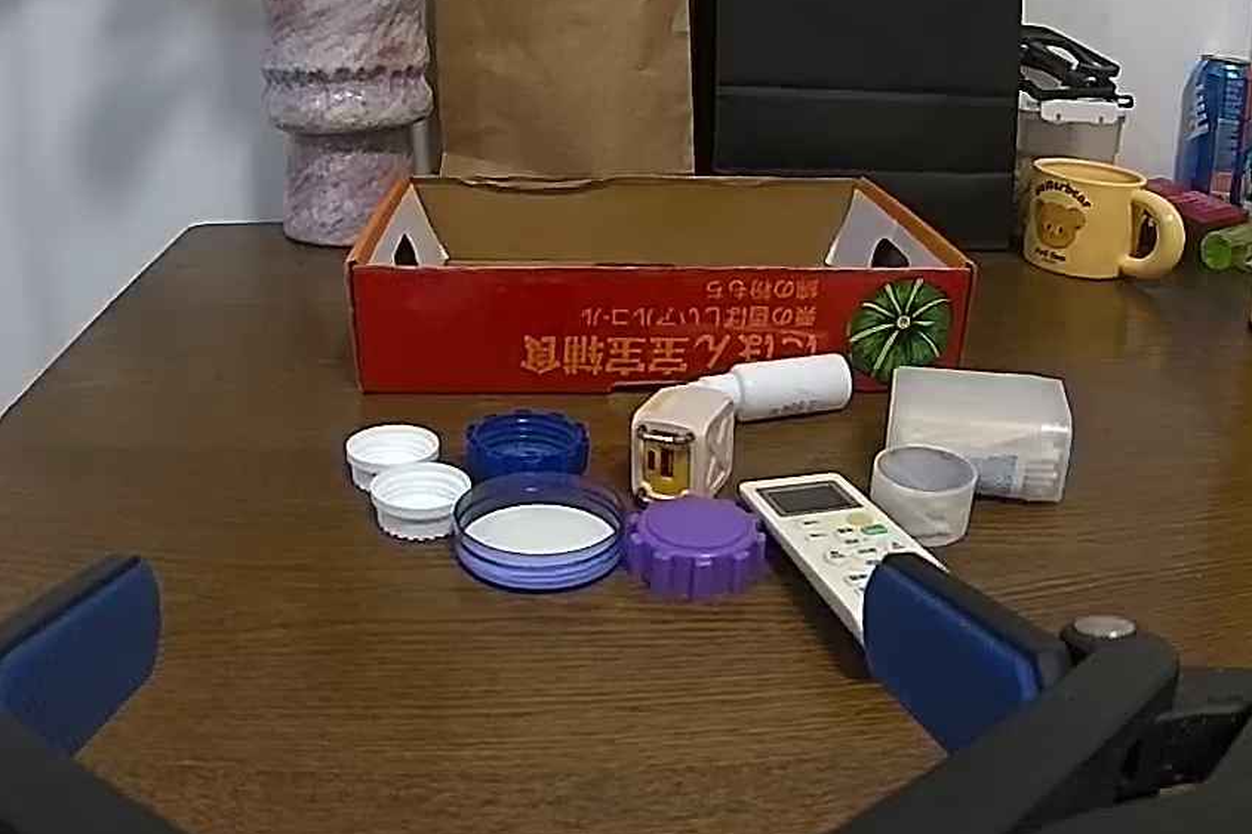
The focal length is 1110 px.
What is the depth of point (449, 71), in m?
0.90
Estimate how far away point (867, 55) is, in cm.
81.9
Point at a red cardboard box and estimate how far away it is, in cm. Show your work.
Location: (474, 282)
Endpoints: (351, 286), (971, 282)
Apparent size = √((971 - 351)² + (286 - 282)²) = 620 px
Physical size ≈ 32.7 cm
Depth = focal length · physical size / apparent size = 1110 · 32.7 / 620 = 58.5 cm
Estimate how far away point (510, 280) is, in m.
0.56
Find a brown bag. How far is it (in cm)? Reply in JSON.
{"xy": [565, 8], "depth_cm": 86.1}
